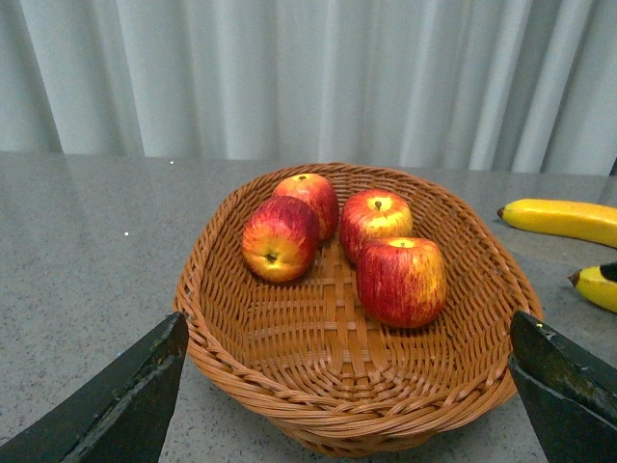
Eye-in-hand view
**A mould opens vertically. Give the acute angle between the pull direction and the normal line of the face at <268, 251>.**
about 88°

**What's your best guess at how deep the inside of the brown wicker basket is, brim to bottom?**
about 6 centimetres

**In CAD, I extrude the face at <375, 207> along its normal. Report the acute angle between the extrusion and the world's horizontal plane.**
about 74°

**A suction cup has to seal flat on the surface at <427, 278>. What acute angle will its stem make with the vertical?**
about 65°

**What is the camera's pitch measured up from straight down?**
about 61°

